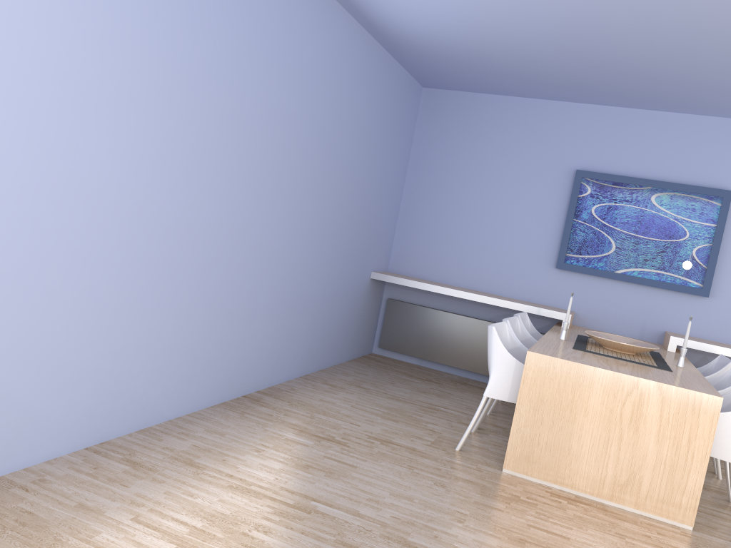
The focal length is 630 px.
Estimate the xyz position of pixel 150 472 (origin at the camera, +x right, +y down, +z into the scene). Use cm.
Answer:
(-95, 87, 279)

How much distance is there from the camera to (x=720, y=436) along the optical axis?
339cm

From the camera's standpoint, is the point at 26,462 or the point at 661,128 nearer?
the point at 26,462

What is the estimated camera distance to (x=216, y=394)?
12.7 feet

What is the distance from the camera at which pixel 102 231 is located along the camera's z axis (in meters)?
2.74

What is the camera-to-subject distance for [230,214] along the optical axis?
11.9 feet

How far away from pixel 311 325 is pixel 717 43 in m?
3.29

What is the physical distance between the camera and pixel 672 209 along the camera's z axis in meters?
5.38

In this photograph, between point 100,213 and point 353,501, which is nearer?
point 100,213

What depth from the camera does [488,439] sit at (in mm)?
4234

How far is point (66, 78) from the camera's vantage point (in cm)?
242

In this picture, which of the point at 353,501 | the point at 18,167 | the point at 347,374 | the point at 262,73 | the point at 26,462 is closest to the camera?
the point at 18,167

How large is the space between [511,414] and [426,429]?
110 centimetres

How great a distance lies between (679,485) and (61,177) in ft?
10.9

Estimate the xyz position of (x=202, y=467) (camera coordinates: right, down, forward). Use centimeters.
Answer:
(-76, 90, 295)

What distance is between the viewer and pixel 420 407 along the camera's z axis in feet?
15.4

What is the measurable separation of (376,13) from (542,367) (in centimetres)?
263

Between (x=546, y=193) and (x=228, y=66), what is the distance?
347 centimetres

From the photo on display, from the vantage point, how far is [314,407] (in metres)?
4.20

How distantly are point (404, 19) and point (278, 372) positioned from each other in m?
2.64

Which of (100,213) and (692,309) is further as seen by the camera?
(692,309)

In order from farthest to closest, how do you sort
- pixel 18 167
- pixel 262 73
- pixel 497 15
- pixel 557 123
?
pixel 557 123, pixel 497 15, pixel 262 73, pixel 18 167

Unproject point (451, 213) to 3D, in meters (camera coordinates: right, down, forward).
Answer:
(0.83, -0.59, 6.14)
